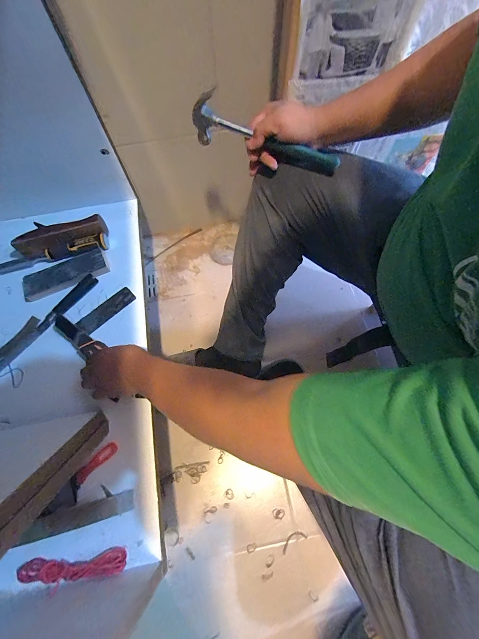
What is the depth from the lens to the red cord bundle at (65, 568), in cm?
39.9
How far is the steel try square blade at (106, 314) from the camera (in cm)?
58.5
